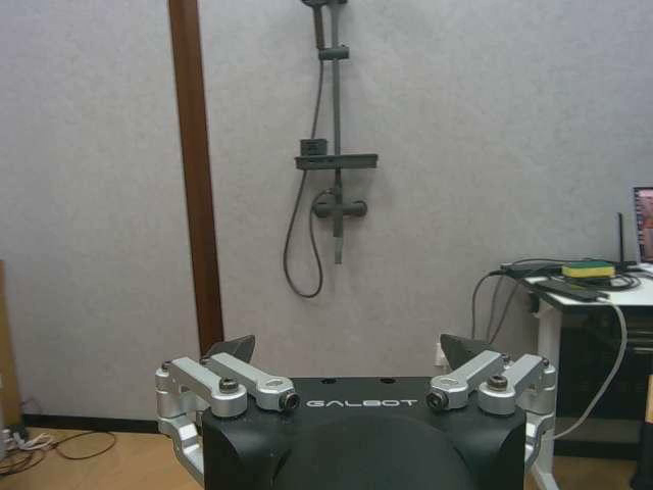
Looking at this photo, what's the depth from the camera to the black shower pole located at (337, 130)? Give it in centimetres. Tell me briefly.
It's 113.3 centimeters away.
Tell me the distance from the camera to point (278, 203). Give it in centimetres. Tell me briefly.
Around 122.7 centimeters.
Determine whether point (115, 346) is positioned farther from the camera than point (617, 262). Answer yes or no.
Yes.
